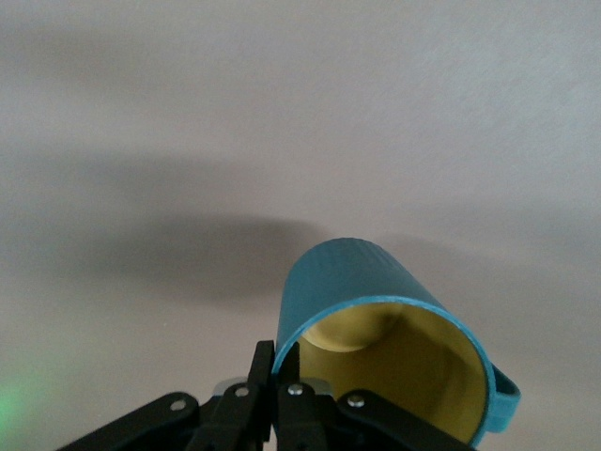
1. What's the depth to point x=476, y=49? Measure in meters.
Around 0.273 meters
2. Point x=349, y=66 vs point x=392, y=432: how much deeper into the scene is the first? Measure in meters.
Around 0.187 meters
3. Farther one, point x=301, y=328 or point x=29, y=171?
Point x=29, y=171
4. how far away is point x=98, y=299 from the camera in this shot
Measure in meters.
Around 0.357 meters
5. Camera distance of point x=171, y=153? Measure in meters.
Around 0.310 meters
6. For the log: distance between point x=171, y=153 and point x=98, y=299? Measure in meters.
Around 0.169 meters
